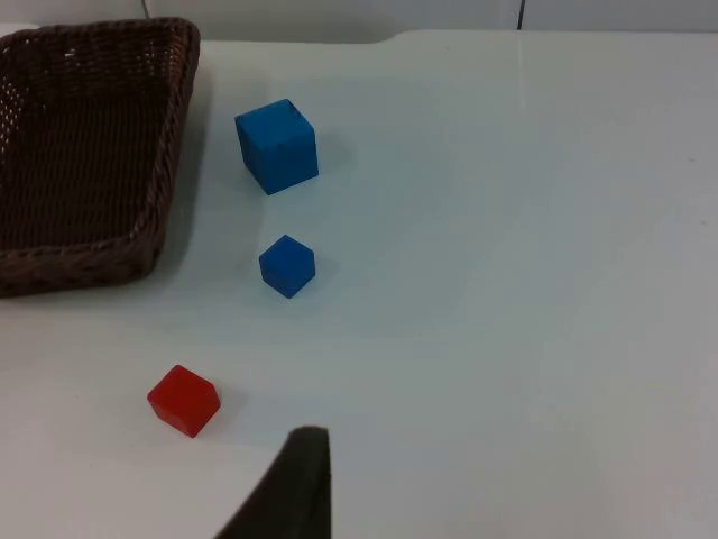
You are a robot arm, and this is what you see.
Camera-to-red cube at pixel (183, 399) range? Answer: Roughly 0.414 meters
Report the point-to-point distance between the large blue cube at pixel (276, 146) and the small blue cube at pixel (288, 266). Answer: Roughly 0.110 meters
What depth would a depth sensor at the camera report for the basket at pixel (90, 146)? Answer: Roughly 0.606 meters
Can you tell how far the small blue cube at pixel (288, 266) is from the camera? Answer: Roughly 0.482 meters
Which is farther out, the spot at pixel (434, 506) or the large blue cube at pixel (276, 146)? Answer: The large blue cube at pixel (276, 146)
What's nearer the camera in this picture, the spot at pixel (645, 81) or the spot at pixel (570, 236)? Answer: The spot at pixel (570, 236)
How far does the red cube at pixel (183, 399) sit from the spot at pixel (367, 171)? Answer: Roughly 0.265 meters
